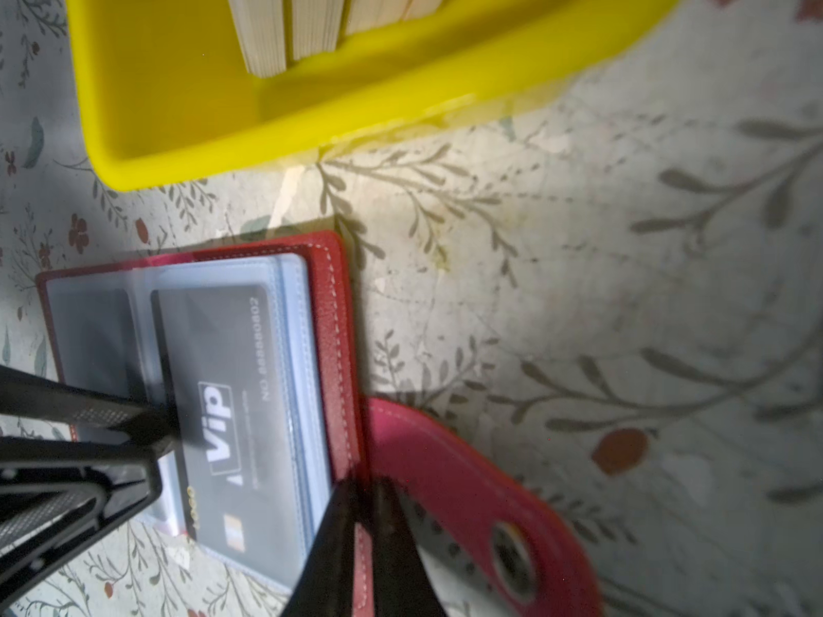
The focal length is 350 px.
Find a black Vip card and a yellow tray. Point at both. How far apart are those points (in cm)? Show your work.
Black Vip card: pixel (219, 345), depth ≈ 10.2 cm
Yellow tray: pixel (181, 119), depth ≈ 7.9 cm
Offset across the image ≈ 5.1 cm
Depth offset = 10.2 - 7.9 = 2.3 cm
Straight-line distance = sqrt(offset across the image^2 + depth offset^2) = sqrt(5.1^2 + 2.3^2) = 5.6 cm
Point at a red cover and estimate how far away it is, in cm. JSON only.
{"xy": [469, 495], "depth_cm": 8.0}
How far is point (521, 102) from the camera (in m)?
0.07
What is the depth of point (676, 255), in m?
0.06
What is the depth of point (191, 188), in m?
0.12
